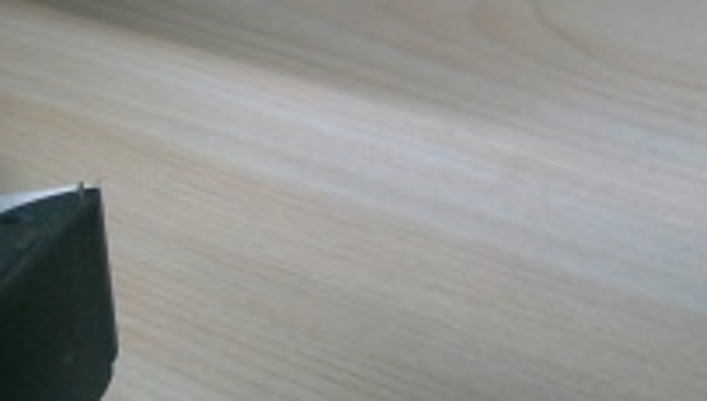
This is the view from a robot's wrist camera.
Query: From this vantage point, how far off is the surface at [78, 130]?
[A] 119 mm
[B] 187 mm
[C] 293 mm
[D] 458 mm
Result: [B]
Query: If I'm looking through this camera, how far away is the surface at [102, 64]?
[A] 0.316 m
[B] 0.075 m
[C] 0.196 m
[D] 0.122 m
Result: [C]
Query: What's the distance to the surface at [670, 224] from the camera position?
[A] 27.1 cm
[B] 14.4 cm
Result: [B]
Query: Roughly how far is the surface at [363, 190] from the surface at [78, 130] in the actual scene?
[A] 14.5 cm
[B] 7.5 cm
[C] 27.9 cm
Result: [B]
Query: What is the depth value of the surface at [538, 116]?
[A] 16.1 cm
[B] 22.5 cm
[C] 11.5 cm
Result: [A]
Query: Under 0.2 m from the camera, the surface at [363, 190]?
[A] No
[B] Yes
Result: [B]
